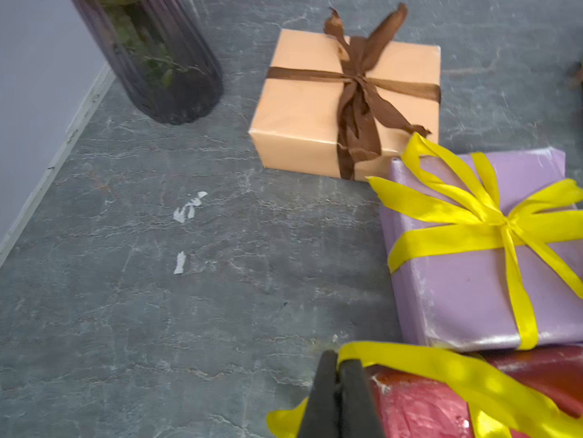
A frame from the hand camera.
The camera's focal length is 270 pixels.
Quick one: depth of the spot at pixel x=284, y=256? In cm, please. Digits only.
27.1
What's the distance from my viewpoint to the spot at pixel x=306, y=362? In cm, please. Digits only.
23.7
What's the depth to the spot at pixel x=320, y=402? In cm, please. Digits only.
7.0
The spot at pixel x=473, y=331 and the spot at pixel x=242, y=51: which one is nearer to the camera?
spot at pixel x=473, y=331
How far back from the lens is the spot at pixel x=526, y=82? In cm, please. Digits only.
30.6
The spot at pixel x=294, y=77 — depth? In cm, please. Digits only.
26.2
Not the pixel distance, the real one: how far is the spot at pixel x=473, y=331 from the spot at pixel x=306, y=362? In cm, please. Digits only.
13.6
